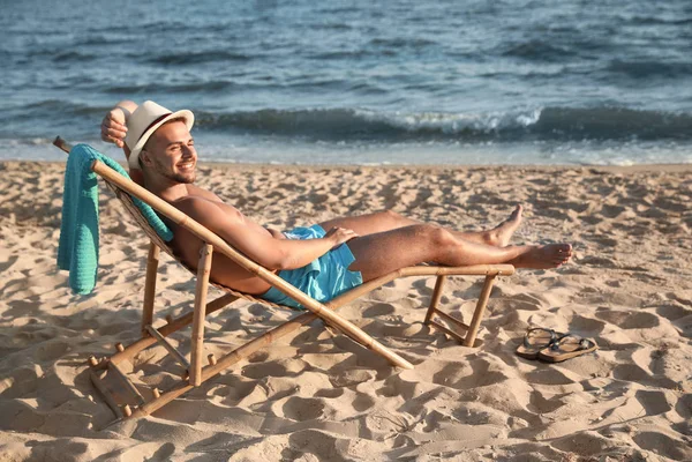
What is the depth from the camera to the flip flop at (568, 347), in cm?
365.4
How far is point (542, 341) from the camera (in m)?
3.771
